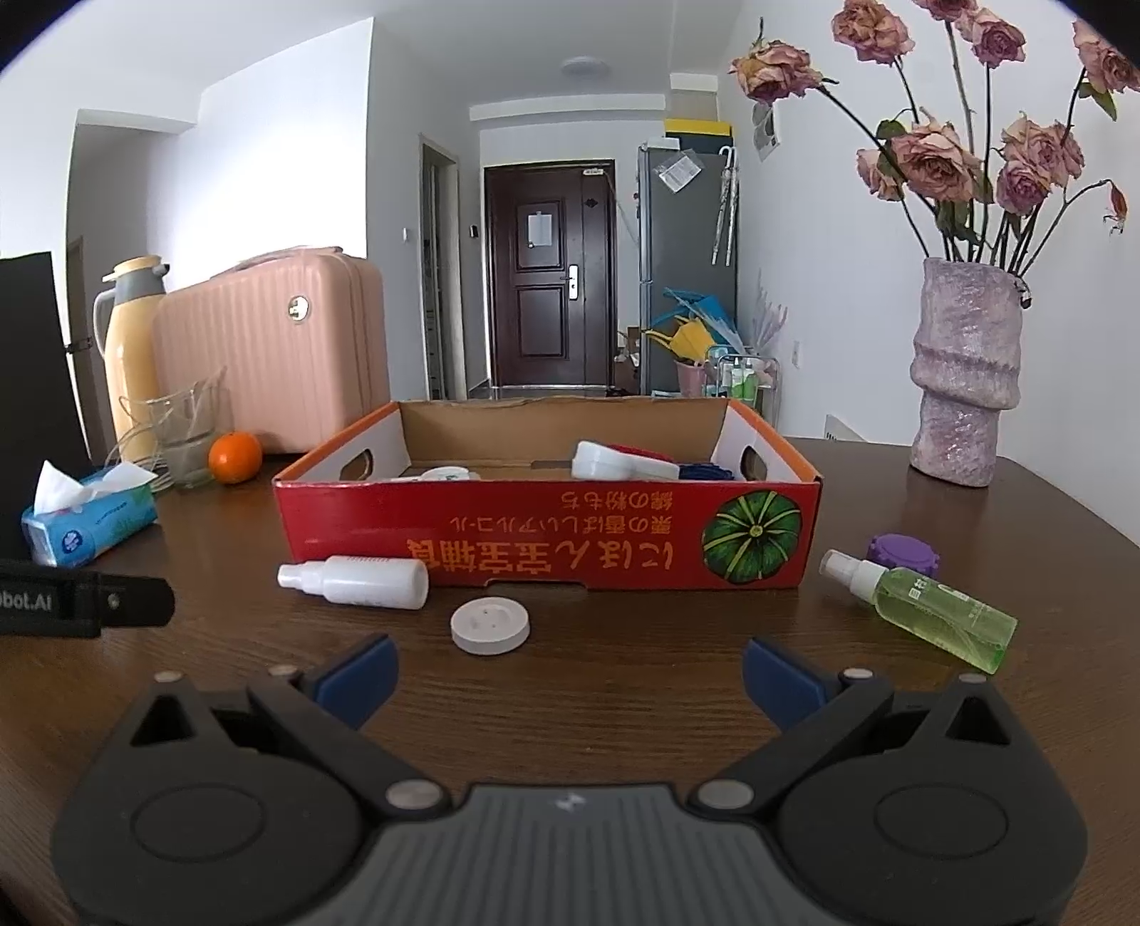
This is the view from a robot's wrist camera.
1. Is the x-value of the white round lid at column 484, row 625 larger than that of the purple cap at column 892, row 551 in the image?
No
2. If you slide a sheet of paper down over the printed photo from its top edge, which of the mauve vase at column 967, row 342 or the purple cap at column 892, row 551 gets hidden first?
The mauve vase
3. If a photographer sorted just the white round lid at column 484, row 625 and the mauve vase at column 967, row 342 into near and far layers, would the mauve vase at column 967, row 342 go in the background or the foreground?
The background
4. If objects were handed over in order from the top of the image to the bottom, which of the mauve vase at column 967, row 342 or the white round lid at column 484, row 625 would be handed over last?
The white round lid
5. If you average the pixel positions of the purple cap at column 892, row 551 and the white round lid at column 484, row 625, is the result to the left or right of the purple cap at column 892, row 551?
Left
